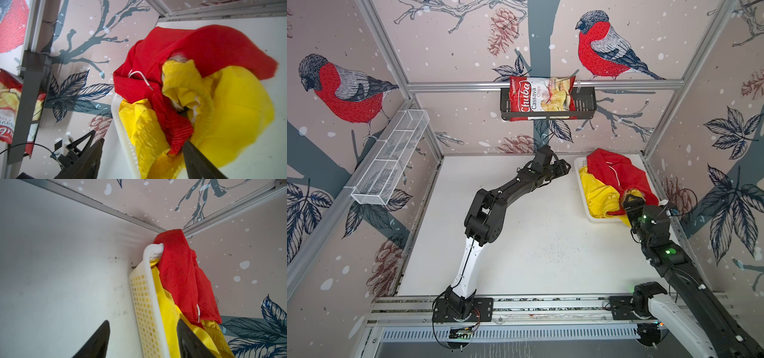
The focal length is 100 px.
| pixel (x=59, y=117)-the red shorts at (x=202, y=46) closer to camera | The red shorts at (x=202, y=46). |
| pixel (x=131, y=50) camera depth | 0.371 meters. |
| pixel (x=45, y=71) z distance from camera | 0.319 meters. |
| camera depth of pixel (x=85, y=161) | 0.068 meters. |
